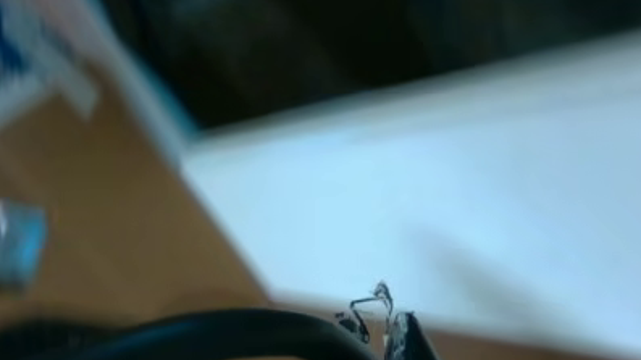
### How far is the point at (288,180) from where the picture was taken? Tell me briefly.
I'd estimate 32.6 inches.

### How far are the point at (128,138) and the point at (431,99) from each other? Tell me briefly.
Roughly 25.4 inches in a straight line.

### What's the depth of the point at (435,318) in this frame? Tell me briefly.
The point at (435,318) sits about 32.1 inches away.

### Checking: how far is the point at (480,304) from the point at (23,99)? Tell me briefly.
I'd say 31.3 inches.

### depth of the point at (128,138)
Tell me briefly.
Looks like 39.6 inches.

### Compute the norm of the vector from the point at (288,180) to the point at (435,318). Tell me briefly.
It comes to 12.5 inches.

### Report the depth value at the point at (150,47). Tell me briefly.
The camera is 38.2 inches from the point at (150,47).

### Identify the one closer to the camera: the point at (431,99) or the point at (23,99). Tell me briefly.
The point at (431,99) is the nearer one.

